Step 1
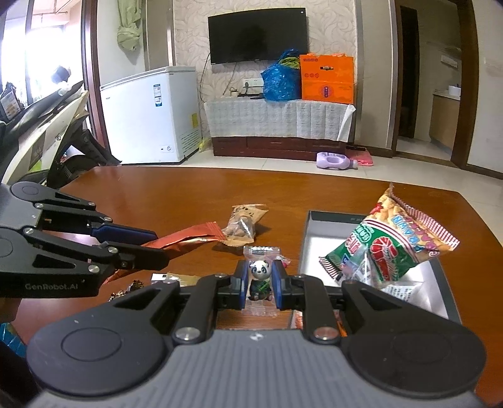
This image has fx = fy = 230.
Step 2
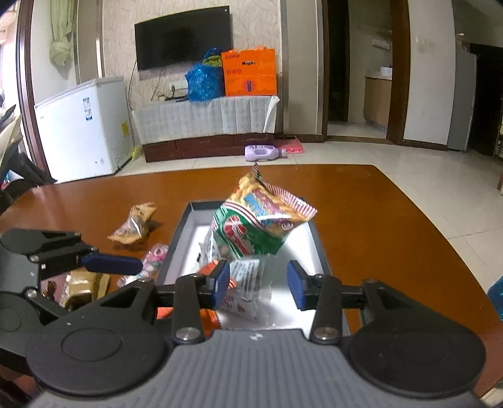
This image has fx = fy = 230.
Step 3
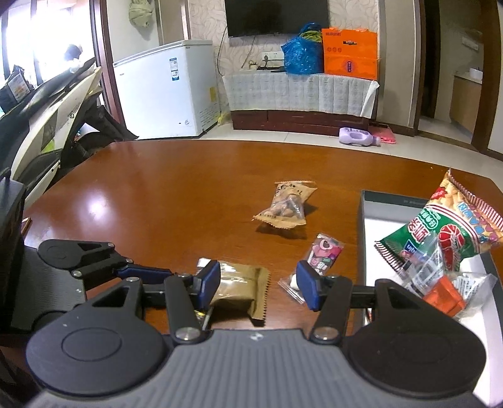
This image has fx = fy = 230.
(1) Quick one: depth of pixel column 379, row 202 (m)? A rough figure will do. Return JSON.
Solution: {"answer_m": 0.3}
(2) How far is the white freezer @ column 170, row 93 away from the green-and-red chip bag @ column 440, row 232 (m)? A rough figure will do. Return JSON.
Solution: {"answer_m": 2.0}
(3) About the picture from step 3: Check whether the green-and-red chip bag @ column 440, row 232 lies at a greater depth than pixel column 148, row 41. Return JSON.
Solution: {"answer": false}
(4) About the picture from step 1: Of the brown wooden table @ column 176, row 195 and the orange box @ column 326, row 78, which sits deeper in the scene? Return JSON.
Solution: {"answer": "orange box"}
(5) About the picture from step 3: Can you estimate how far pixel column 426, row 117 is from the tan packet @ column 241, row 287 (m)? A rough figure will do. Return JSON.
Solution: {"answer_m": 3.5}
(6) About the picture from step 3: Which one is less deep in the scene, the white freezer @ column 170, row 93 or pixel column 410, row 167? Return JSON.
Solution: {"answer": "pixel column 410, row 167"}
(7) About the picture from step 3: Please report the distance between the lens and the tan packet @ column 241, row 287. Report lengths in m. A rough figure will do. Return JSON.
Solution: {"answer_m": 0.2}
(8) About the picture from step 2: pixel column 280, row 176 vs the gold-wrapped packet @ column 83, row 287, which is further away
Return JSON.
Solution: {"answer": "pixel column 280, row 176"}
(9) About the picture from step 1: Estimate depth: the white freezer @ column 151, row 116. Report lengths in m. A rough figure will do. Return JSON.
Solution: {"answer_m": 1.8}
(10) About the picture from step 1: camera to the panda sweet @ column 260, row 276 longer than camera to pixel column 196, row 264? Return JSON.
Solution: {"answer": false}
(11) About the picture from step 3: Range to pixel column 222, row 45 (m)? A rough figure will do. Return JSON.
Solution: {"answer_m": 1.9}
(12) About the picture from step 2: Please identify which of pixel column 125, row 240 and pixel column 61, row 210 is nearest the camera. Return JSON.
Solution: {"answer": "pixel column 125, row 240"}
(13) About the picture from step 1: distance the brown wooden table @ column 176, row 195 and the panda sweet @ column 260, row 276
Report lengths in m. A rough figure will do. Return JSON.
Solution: {"answer_m": 0.4}
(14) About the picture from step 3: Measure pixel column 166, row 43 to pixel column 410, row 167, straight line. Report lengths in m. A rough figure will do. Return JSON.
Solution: {"answer_m": 2.8}
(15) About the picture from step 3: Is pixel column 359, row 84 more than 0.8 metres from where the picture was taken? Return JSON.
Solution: {"answer": true}
